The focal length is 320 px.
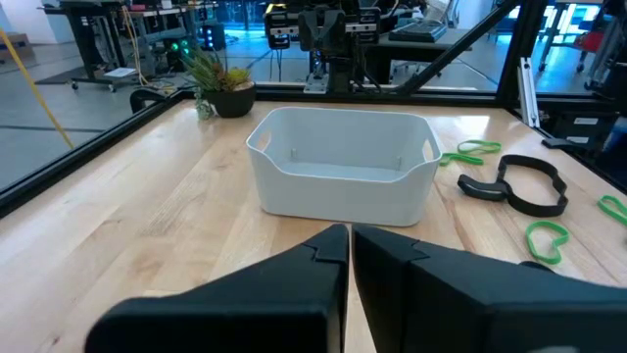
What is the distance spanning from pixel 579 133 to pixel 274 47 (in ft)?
2.220

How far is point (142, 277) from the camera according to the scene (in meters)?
0.275

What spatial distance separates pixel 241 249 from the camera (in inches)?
12.03

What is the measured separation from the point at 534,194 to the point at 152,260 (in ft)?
1.434

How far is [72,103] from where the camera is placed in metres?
3.146

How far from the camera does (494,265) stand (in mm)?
61

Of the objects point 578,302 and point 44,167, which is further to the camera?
point 44,167

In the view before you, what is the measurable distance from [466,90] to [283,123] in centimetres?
52.4

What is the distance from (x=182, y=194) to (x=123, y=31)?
4.112 metres

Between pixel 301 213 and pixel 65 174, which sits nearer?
pixel 301 213

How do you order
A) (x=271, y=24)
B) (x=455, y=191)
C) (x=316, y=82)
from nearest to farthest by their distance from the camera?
(x=455, y=191)
(x=271, y=24)
(x=316, y=82)

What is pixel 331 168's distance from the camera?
0.439 m

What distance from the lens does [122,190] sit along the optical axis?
394mm

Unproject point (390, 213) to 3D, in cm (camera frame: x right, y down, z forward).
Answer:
(7.6, 3.4, 32.5)

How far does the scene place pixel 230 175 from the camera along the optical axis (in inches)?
16.91

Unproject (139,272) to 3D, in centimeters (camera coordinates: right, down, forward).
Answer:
(-15.7, 8.2, 28.1)

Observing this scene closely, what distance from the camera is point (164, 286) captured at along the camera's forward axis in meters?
0.267

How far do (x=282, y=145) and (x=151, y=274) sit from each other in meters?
0.223

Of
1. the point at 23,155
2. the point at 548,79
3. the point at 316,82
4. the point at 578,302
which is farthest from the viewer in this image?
the point at 548,79

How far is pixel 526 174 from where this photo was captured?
0.436 metres

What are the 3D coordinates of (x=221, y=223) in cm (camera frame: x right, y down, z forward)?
(-10.1, 4.6, 34.0)

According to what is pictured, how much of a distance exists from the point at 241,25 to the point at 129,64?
143.9 cm

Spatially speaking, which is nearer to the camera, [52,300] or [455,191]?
[52,300]
